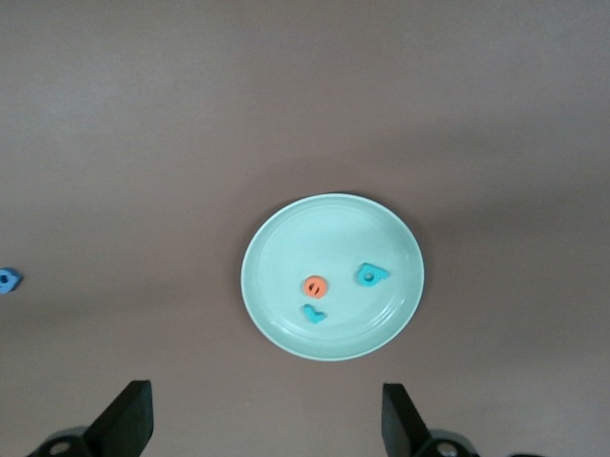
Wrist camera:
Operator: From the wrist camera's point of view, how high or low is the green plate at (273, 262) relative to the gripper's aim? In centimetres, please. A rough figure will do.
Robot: up 1 cm
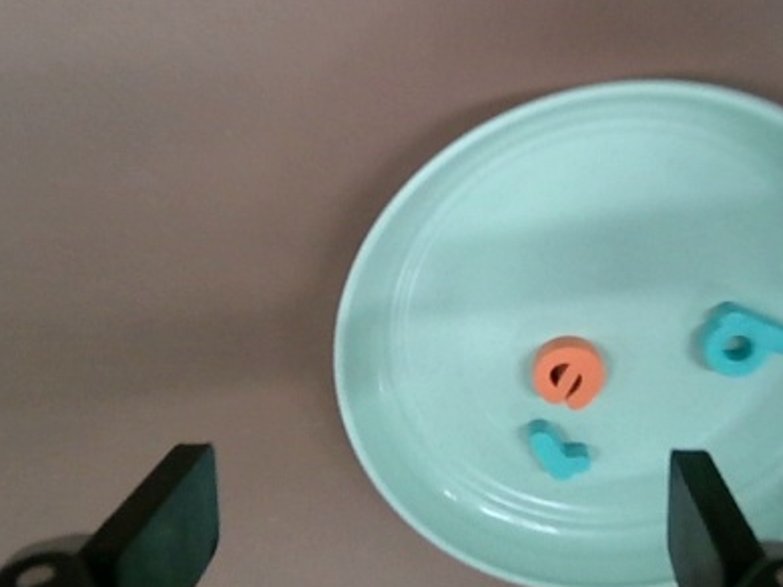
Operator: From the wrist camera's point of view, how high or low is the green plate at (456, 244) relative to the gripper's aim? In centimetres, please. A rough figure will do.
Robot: up 3 cm
